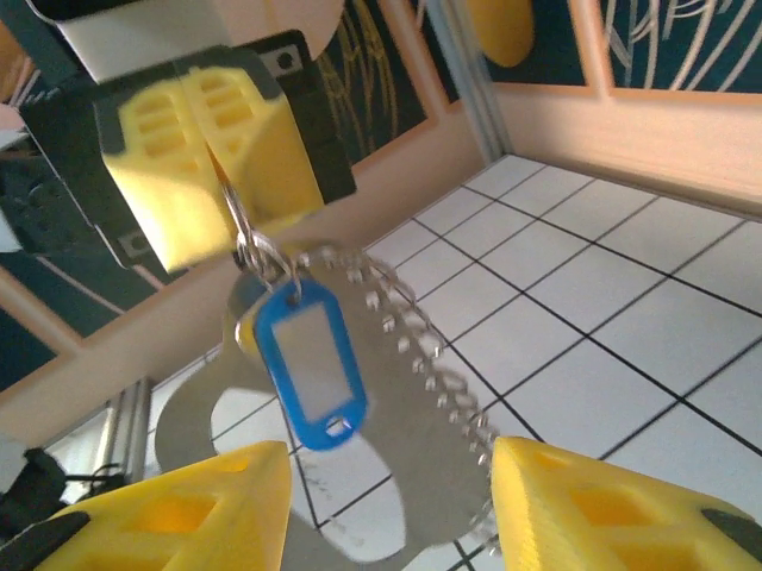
TCP line-up move for the spring-like coil near (363, 268)	Left by 0.7 centimetres, up by 2.0 centimetres
gripper approach offset of the spring-like coil near (363, 268)	5.1 centimetres
